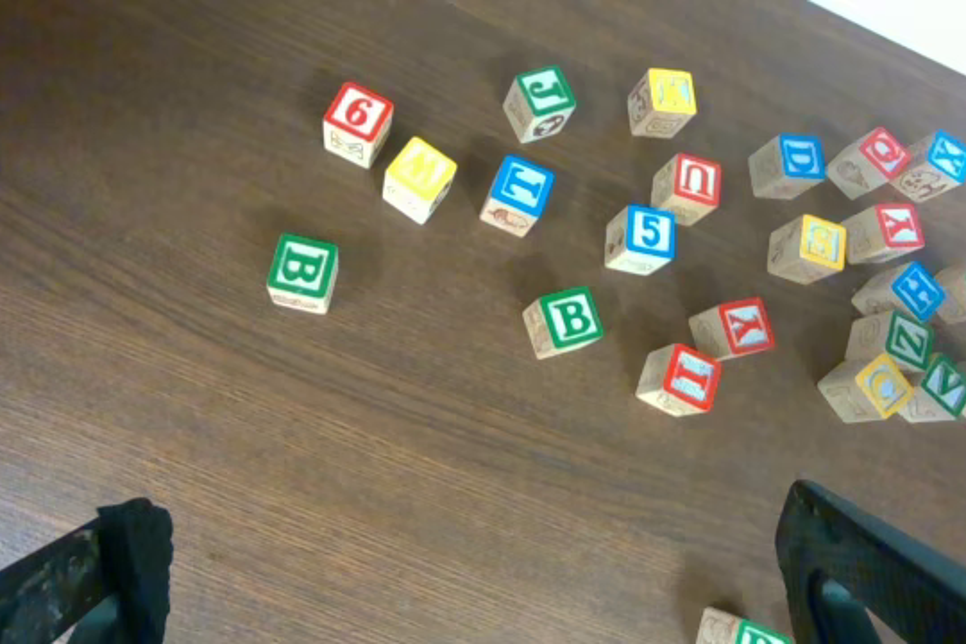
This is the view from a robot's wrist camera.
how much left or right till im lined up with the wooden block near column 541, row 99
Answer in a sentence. To be in line with the wooden block near column 541, row 99, the fingertips should slide 51 millimetres right.
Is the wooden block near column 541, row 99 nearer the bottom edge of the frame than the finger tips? No.
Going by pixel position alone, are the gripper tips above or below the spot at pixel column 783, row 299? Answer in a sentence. The gripper tips appear below the spot at pixel column 783, row 299 in the camera image.
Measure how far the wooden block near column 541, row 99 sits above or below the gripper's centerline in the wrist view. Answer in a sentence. For the arm to point straight at the wooden block near column 541, row 99, its up/down shift in the gripper's own frame is 40 millimetres up.
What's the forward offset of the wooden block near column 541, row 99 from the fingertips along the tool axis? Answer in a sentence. In the pointing direction, the distance still to close between the jaws and the wooden block near column 541, row 99 is 302 millimetres.
